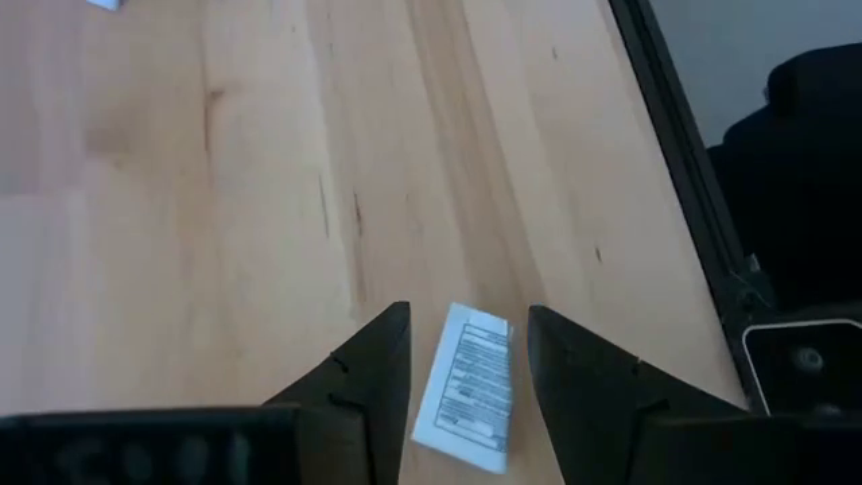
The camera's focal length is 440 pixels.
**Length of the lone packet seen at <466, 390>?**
5 centimetres

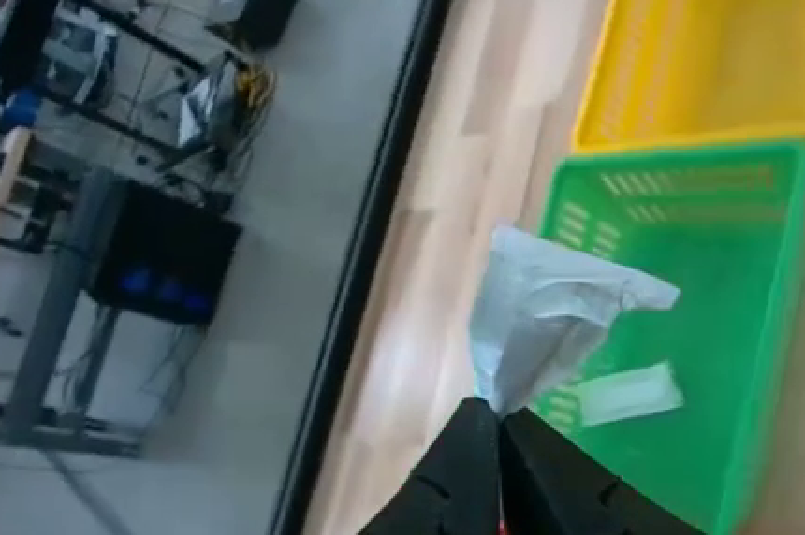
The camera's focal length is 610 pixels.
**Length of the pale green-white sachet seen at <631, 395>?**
5 centimetres

